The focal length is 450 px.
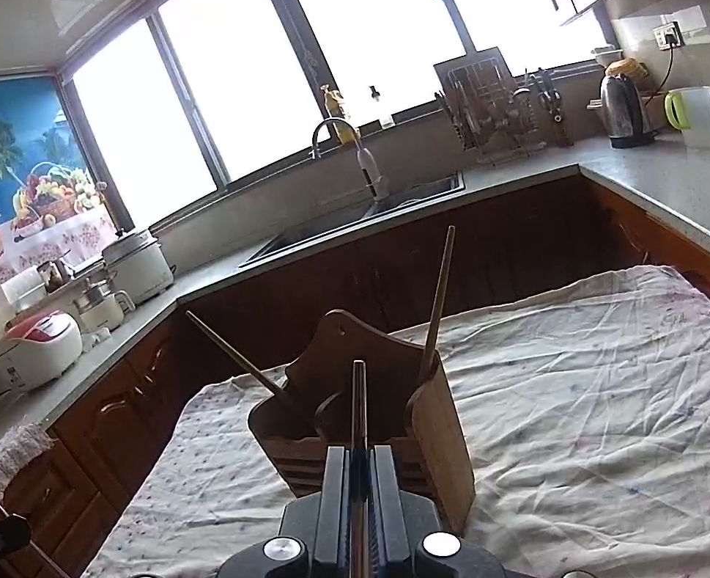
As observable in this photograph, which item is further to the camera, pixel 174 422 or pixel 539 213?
pixel 174 422

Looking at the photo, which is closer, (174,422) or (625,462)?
(625,462)

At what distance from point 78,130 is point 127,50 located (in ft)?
1.759

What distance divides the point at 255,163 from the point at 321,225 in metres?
0.662

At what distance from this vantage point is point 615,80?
1.067 metres

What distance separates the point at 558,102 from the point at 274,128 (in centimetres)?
129.0

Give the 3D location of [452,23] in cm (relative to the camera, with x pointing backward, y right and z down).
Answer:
(-171.3, 42.2, -118.3)

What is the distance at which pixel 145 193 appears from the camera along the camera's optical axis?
2302mm

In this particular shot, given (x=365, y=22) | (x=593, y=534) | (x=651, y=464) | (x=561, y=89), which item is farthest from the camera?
(x=365, y=22)

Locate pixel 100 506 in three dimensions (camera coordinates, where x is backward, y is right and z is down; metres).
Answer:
(-0.999, -0.711, 0.580)

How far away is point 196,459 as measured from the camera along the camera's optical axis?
577 millimetres

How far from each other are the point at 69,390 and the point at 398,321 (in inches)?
40.70

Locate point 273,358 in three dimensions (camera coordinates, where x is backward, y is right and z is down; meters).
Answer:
(-1.596, -0.293, 0.247)

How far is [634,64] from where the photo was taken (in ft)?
4.135

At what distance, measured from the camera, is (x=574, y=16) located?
4.218 ft

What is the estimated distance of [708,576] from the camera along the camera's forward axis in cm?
17.9

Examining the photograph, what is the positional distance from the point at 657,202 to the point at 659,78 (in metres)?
1.095

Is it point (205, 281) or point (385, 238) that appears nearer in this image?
point (385, 238)

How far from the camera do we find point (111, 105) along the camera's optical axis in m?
2.135

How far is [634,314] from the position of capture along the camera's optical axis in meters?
0.483

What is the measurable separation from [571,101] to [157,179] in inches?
80.47

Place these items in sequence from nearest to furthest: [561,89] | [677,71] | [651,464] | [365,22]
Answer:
[651,464]
[677,71]
[561,89]
[365,22]

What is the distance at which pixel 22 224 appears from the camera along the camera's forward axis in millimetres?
1672
